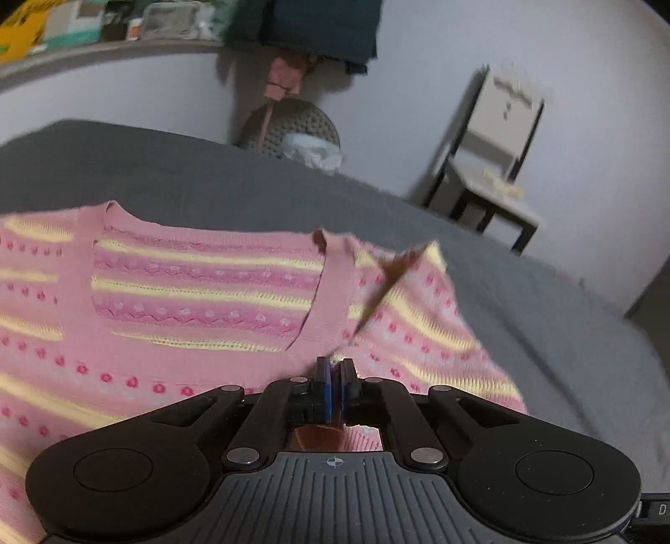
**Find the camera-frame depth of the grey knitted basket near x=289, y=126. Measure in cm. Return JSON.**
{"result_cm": 132.8}

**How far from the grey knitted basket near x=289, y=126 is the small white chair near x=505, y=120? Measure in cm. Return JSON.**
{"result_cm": 102.1}

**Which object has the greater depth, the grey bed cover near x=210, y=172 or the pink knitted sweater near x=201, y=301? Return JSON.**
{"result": "grey bed cover"}

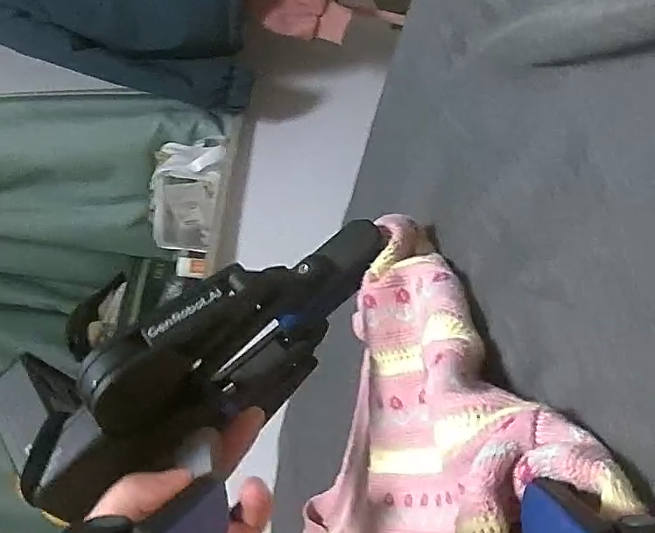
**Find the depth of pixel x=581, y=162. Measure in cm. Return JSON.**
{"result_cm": 17.3}

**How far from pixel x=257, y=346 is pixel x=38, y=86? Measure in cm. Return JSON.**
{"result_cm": 124.7}

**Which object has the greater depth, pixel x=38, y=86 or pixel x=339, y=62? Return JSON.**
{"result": "pixel x=339, y=62"}

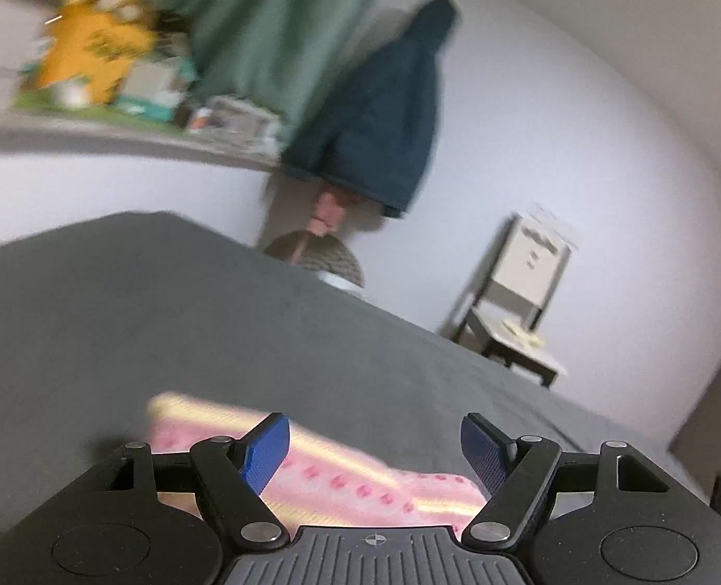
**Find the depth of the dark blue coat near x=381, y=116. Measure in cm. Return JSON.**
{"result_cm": 134.8}

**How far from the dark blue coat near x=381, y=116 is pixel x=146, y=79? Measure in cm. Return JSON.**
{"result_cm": 82.7}

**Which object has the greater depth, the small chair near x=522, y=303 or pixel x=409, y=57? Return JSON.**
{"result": "small chair near x=522, y=303"}

